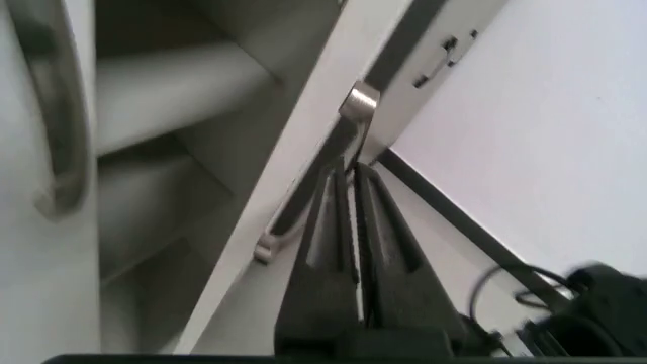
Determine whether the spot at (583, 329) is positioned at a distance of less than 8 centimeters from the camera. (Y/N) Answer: N
